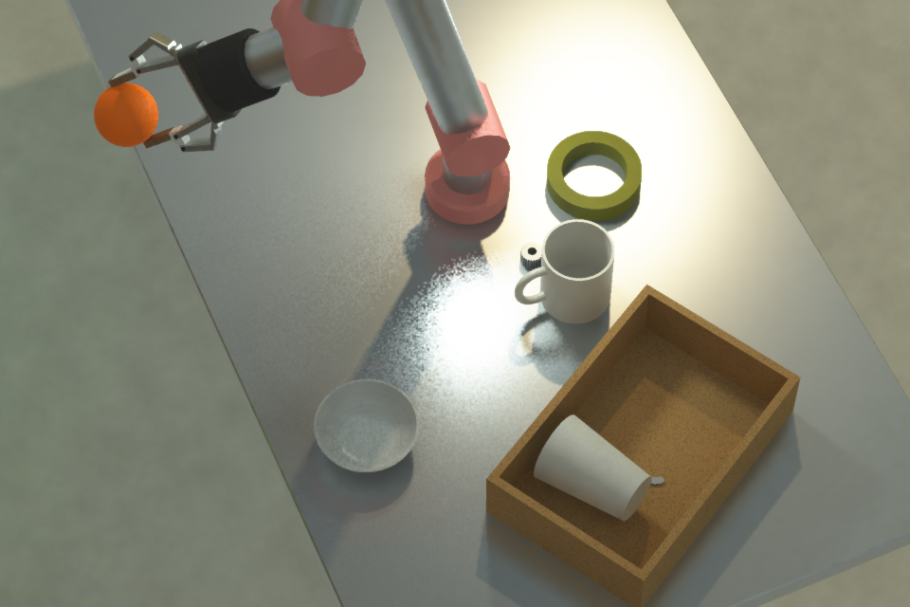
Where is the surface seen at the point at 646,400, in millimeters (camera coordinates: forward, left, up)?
(2849, -211, -107)

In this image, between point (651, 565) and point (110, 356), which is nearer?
point (651, 565)

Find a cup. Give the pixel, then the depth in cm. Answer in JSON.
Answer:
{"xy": [591, 469], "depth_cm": 272.5}

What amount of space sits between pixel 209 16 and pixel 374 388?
574 millimetres

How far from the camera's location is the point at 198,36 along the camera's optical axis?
3.119 m

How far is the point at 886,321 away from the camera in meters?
3.702

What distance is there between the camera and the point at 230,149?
3032 millimetres

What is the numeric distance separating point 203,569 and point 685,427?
92.1 centimetres

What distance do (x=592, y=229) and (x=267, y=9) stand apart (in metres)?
0.541

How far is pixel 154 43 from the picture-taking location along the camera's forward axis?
2617 millimetres

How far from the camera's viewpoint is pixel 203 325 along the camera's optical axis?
3.702 metres

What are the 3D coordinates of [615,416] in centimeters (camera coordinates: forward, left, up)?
(283.9, -17.7, -12.4)

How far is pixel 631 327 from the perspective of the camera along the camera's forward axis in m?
2.850

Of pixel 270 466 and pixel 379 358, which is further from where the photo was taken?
pixel 270 466

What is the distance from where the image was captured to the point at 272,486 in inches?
140.38

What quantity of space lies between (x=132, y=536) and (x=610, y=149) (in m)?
0.949

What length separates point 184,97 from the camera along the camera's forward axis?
10.078 ft

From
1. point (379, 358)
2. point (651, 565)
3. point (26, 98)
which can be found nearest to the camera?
point (651, 565)
